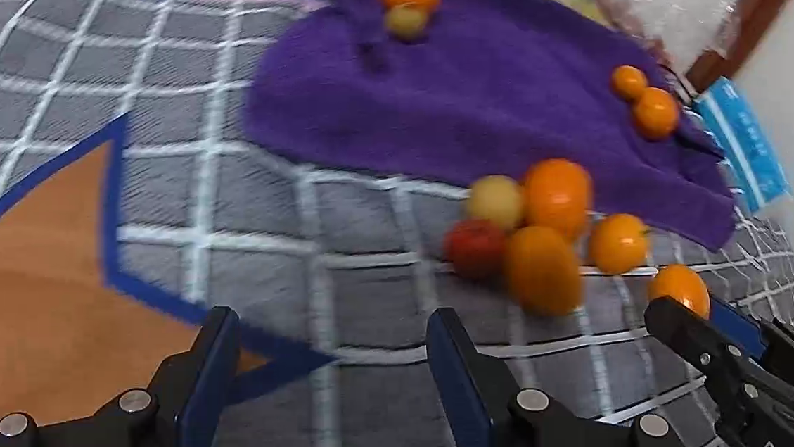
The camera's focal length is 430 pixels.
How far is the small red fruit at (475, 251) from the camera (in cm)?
16.5
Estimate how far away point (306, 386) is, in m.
0.125
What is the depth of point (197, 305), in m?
0.131
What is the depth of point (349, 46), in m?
0.179
